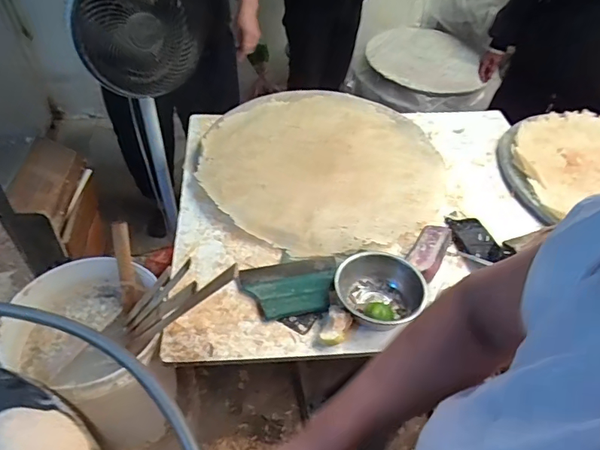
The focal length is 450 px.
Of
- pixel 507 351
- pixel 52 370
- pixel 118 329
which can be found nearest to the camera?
pixel 507 351

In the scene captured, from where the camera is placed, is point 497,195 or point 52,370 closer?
point 52,370

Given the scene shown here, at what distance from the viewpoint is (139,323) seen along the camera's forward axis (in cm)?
86.5

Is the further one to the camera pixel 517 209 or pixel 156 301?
pixel 517 209

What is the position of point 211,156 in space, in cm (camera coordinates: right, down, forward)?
(-22.1, -16.9, 112.2)

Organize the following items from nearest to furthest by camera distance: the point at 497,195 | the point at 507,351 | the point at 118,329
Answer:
the point at 507,351, the point at 118,329, the point at 497,195

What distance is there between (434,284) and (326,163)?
1.362 ft

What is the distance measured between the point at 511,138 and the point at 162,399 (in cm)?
110.7

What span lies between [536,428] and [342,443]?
0.740 ft

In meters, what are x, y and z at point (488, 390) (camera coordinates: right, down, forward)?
(0.114, 0.101, 0.274)

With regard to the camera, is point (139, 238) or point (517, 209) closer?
point (517, 209)

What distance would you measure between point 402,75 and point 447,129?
0.77 meters

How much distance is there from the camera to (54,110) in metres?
2.34

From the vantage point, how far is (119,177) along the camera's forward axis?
183.4cm

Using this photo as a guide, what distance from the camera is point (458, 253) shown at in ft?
3.18

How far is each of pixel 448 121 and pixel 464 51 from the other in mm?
1336

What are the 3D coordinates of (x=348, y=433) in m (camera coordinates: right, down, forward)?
(0.044, 0.193, 0.417)

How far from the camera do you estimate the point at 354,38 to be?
6.697ft

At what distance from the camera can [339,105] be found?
129.7cm

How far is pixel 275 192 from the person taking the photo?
1.06m

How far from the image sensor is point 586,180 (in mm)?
1147

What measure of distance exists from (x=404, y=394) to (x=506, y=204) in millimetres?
827

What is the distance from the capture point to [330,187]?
109.5cm
